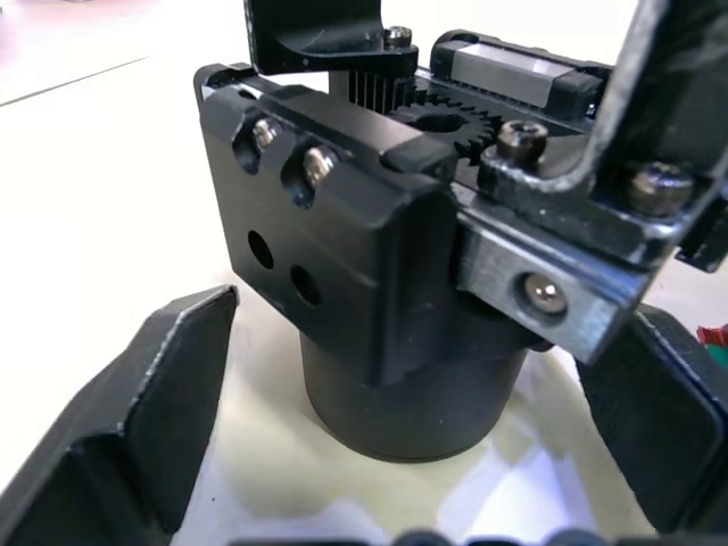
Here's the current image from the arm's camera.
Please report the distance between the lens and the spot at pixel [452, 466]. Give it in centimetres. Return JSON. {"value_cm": 9.0}
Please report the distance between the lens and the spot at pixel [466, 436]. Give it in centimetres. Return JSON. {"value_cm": 8.8}
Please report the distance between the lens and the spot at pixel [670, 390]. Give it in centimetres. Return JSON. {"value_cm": 6.6}
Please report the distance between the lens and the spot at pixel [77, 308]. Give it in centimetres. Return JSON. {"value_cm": 11.7}
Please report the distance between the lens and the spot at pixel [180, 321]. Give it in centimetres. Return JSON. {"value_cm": 7.3}
